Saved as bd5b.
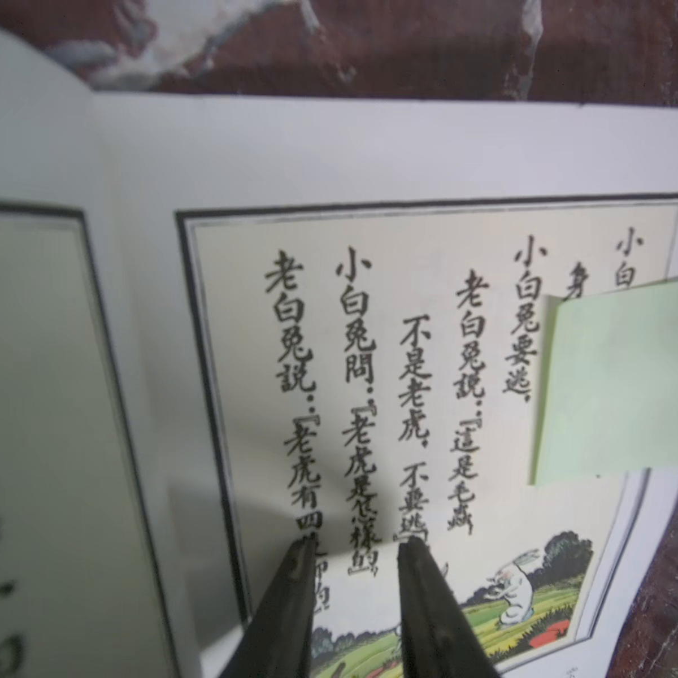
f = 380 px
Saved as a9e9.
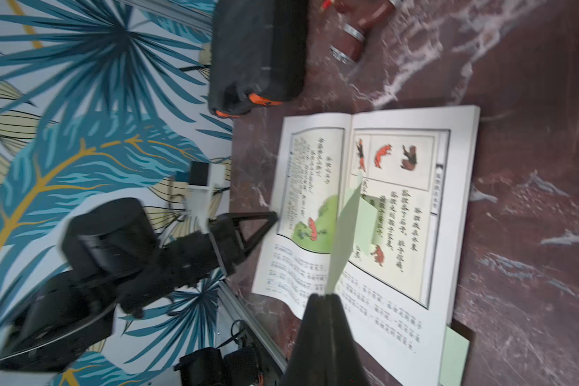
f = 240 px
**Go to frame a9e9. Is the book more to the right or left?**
right

